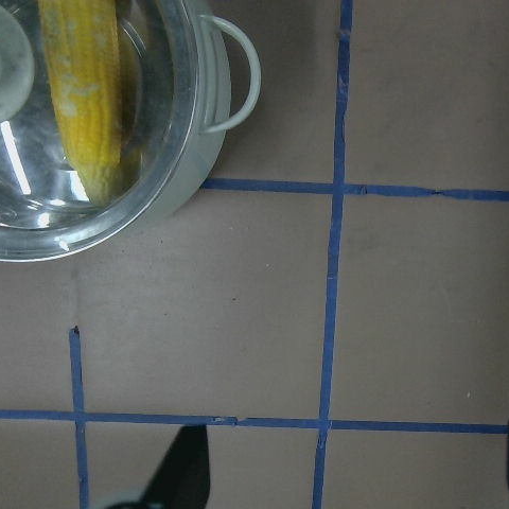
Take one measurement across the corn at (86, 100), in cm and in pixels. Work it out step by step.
Real size: about 4.6 cm
Edge pixels: (53, 105), (121, 96)
Apparent size = sqrt((121 - 53)^2 + (105 - 96)^2) = 69 px
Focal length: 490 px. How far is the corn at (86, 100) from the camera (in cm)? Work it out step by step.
Depth = focal length * real size / apparent size = 490 * 4.6 / 69 = 32.7 cm
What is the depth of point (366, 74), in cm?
43.0
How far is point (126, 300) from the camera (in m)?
0.47
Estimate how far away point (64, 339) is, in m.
0.48
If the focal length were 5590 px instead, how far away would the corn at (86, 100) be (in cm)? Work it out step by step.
Depth = focal length * real size / apparent size = 5590 * 4.6 / 69 = 372.7 cm
